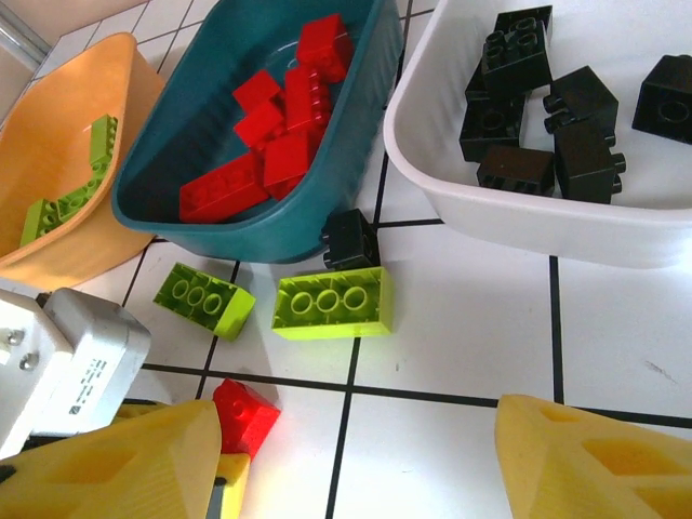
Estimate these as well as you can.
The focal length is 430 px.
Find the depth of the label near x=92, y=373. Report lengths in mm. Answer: The depth is 146 mm.
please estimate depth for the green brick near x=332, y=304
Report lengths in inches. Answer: Roughly 9.3 in.
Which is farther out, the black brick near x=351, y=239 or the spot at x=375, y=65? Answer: My answer is the spot at x=375, y=65.
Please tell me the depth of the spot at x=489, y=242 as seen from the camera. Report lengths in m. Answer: 0.231 m or so.
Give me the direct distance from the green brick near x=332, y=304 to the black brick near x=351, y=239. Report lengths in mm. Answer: Somewhere around 38 mm.
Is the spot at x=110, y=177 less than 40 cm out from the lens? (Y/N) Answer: Y
